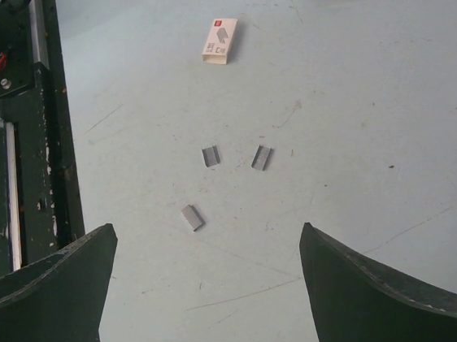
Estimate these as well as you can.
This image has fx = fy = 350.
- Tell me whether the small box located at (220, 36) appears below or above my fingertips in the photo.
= above
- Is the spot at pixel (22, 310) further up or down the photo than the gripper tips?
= down
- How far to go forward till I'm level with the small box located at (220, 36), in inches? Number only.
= 12.7
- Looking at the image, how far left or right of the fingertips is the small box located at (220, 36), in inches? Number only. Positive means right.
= 0.6
